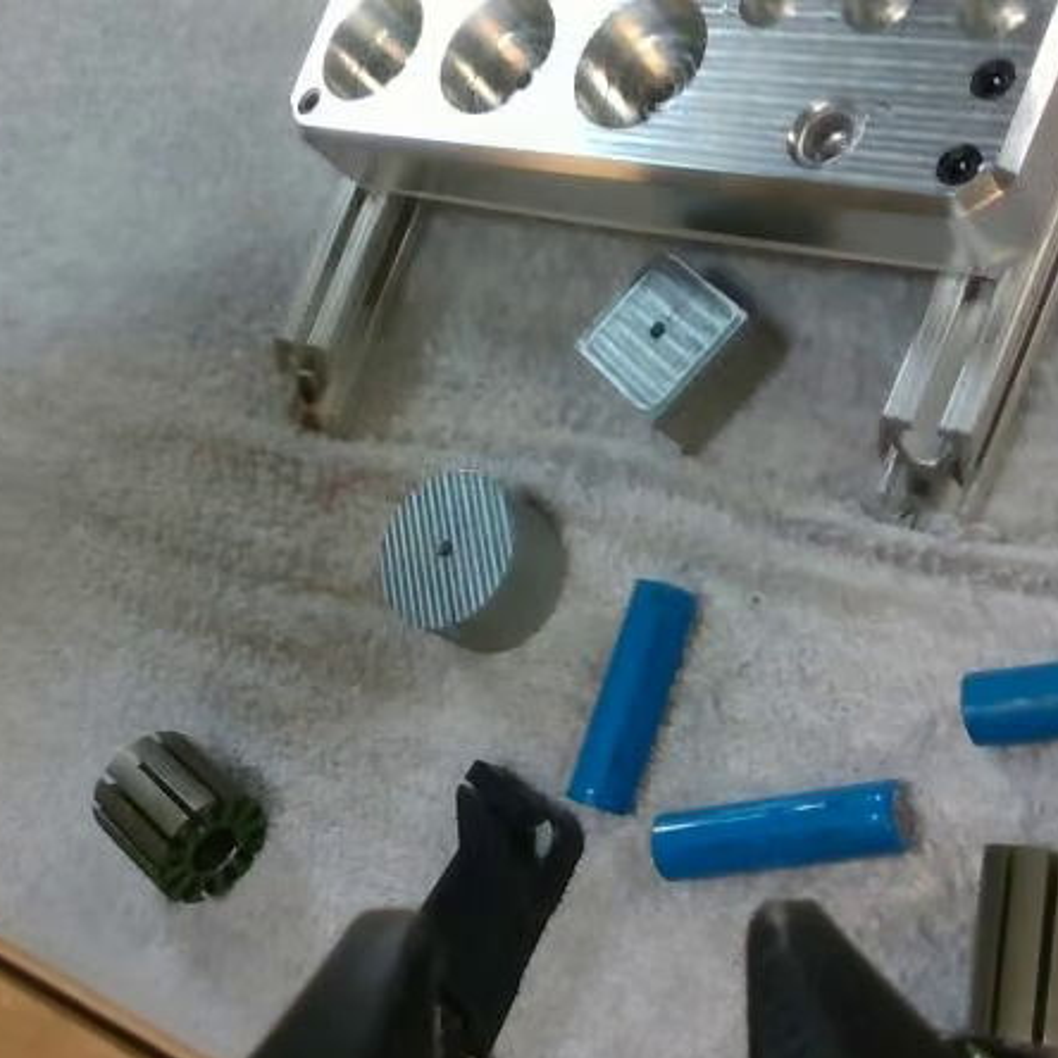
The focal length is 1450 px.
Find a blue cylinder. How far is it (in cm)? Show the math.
Pixel: (813, 828)
Endpoints: (651, 849), (906, 815)
Apparent size = sqrt((906 - 651)**2 + (849 - 815)**2) = 257 px
Physical size ~ 6.6 cm
Distance from the camera = focal length * physical size / apparent size = 1450 * 6.6 / 257 = 37.2 cm
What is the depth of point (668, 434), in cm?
41.0
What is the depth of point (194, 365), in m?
0.553
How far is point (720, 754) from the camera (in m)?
0.392
